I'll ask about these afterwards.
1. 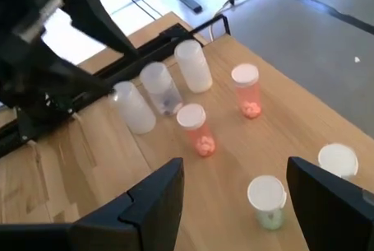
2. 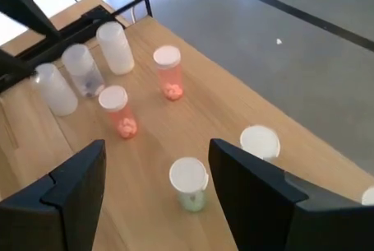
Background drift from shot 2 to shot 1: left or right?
right
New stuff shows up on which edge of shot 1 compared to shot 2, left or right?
left
